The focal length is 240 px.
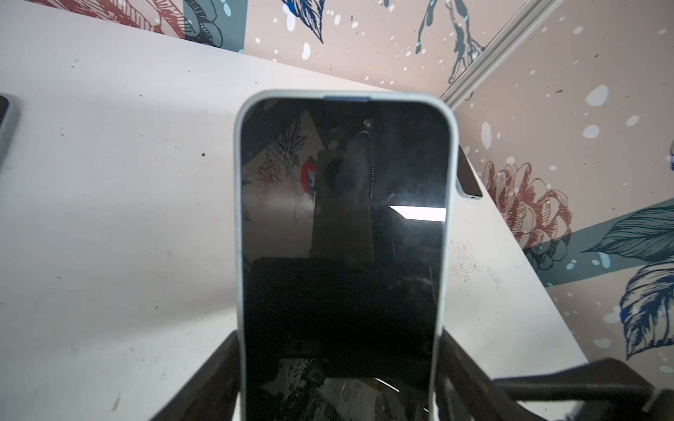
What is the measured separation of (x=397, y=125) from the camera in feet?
0.251

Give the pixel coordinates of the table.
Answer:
(109, 218)

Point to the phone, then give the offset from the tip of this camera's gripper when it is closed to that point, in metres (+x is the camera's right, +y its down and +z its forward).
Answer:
(342, 237), offset (0.003, -0.041, -0.014)

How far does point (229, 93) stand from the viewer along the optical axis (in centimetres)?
35.1

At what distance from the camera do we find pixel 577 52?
47.0 centimetres

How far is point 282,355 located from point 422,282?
0.055m

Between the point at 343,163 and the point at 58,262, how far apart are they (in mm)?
258

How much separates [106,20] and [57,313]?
0.362 metres

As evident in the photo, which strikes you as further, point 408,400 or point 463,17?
point 463,17

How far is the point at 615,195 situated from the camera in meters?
0.438

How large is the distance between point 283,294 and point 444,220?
6.0cm

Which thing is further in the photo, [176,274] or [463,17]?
[463,17]

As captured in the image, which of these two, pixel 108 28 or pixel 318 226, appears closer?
pixel 318 226

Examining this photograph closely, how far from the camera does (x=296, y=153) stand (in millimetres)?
78

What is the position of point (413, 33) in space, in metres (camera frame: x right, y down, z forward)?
(0.166, -0.342, 0.503)

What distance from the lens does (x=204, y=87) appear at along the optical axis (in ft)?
1.105

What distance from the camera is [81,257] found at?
0.198 metres

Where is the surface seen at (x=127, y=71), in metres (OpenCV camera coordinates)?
(-0.259, -0.156, 0.294)

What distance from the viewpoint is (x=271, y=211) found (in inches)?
3.15
